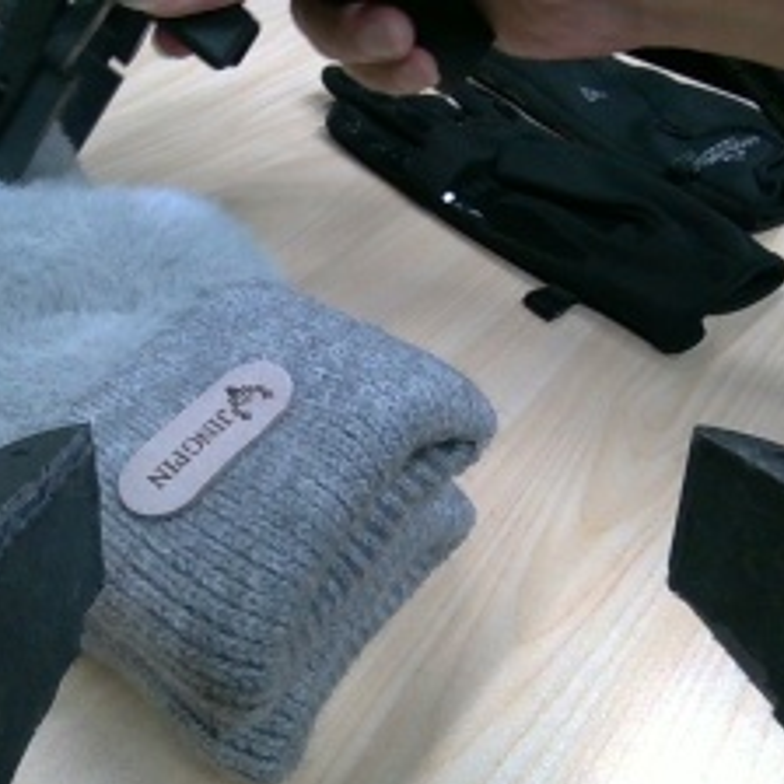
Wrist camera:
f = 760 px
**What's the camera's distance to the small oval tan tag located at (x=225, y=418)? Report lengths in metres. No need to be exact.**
~0.15 metres

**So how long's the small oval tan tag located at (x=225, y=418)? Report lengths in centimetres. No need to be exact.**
~4 centimetres

